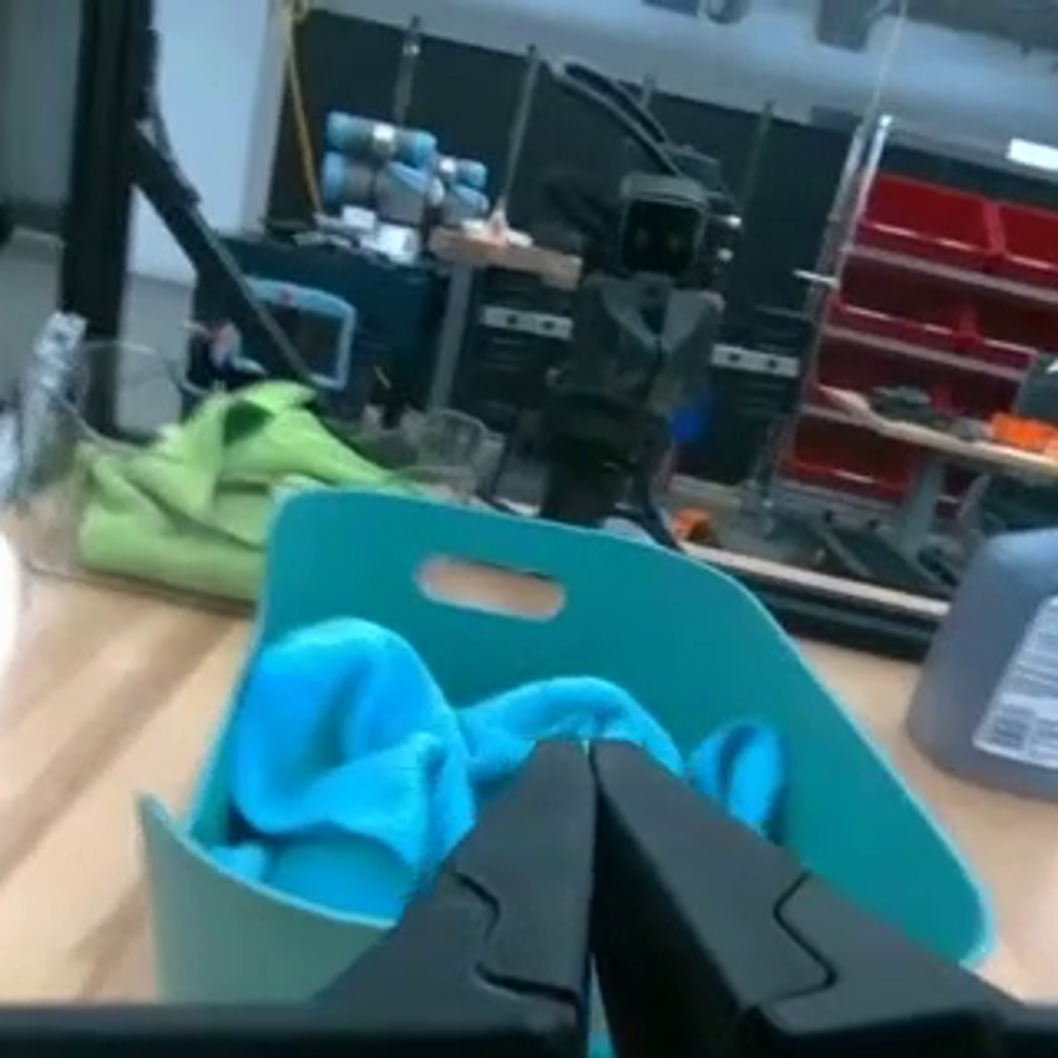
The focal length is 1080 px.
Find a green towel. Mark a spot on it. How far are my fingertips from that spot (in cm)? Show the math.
Where the fingertips would meet: at (592, 784), depth ≈ 10.9 cm
Green towel: at (186, 494), depth ≈ 58.8 cm
Ahead = object depth - fingertip depth = 58.8 - 10.9 = 47.9 cm
Right of the fingertips ≈ -17.5 cm
Down from the fingertips ≈ -7.7 cm
Distance = √(ahead² + right² + down²) = √(47.9² + (-17.5)² + (-7.7)²) = 51.6 cm
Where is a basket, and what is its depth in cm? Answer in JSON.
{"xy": [243, 943], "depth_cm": 19.6}
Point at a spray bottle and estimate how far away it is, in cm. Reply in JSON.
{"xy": [1053, 629], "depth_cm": 54.6}
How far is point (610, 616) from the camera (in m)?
0.44
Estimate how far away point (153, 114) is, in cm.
69.1
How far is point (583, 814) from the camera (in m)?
0.09
